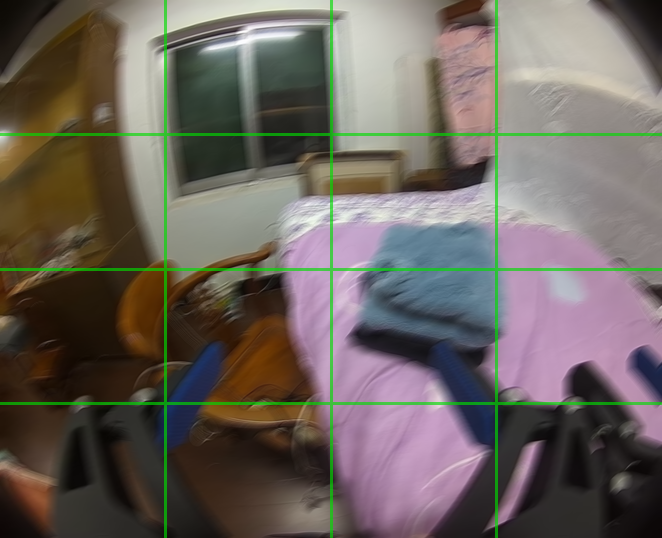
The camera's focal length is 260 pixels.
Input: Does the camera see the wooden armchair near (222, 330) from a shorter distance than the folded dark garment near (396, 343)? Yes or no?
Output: No
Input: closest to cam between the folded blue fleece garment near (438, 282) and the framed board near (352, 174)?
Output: The folded blue fleece garment is in front.
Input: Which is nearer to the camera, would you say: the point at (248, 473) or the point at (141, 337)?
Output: Going with the point at (141, 337).
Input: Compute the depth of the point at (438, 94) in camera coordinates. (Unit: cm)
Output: Its depth is about 127 cm.
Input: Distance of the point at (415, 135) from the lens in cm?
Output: That's 148 cm.
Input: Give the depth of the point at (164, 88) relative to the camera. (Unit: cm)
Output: I'd say 106 cm.
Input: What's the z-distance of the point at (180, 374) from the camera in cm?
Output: The depth is 8 cm.
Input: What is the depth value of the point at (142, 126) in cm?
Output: That's 109 cm.
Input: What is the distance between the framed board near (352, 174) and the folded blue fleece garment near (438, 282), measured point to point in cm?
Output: It's about 141 cm.
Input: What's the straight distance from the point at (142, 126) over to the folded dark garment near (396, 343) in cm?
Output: Looks like 180 cm.
